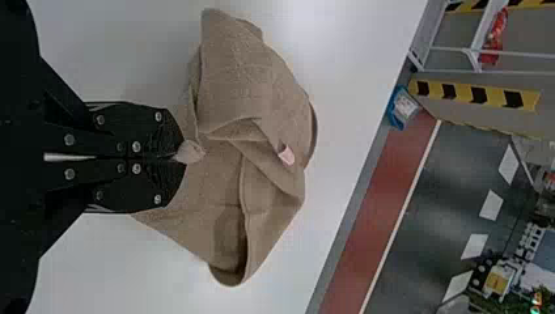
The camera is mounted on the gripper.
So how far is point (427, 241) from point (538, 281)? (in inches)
443.7
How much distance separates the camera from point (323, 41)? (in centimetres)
45.3
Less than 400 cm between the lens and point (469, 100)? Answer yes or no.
Yes
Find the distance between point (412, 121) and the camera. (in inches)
98.1
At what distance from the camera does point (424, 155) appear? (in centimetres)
289.6
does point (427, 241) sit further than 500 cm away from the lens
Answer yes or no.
No
